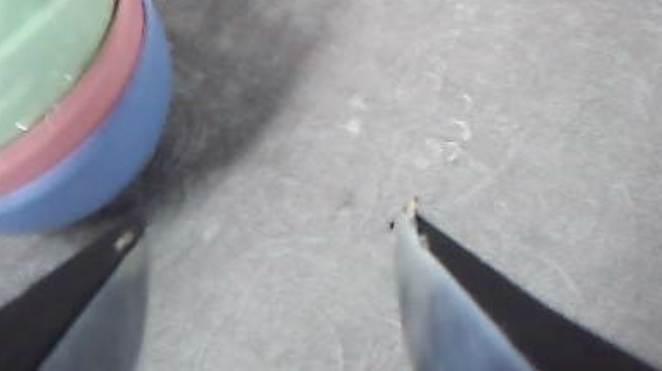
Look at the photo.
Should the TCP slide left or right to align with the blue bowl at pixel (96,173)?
left
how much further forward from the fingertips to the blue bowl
15.6 centimeters
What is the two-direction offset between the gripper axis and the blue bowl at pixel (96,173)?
left: 7.0 centimeters / down: 7.2 centimeters
